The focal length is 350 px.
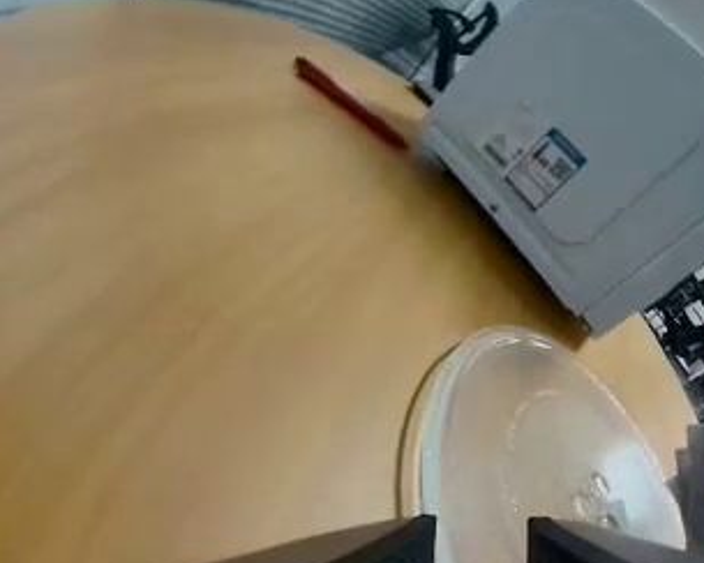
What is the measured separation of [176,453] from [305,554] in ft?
0.174

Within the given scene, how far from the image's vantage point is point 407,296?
204 mm

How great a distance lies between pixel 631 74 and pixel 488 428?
0.303 metres

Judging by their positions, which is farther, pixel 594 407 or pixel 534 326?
pixel 534 326

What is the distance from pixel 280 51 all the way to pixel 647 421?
1.952 ft

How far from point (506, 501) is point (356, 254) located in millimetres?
155

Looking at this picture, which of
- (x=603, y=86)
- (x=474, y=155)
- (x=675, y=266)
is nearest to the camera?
(x=675, y=266)

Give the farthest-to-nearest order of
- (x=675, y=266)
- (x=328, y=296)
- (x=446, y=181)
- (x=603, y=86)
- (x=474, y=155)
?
(x=446, y=181) → (x=474, y=155) → (x=603, y=86) → (x=675, y=266) → (x=328, y=296)

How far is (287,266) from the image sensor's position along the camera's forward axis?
0.179m

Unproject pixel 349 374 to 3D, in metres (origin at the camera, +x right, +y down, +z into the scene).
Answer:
(-0.002, 0.039, 0.149)

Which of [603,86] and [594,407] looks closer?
[594,407]

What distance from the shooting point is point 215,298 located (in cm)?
14.8

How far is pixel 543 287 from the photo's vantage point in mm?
321

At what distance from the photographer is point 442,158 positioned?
36.0cm

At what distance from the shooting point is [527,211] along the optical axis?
0.296 m

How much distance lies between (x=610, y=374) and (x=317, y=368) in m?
0.305

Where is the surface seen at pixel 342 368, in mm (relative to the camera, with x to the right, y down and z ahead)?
(-5, 36, 150)

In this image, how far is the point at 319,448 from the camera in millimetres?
120

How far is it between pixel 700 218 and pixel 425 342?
24.0 centimetres

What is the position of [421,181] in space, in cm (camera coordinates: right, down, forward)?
(6.3, -9.8, 33.7)

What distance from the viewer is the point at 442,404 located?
15.0 cm

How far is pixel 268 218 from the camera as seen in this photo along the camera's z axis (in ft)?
0.649
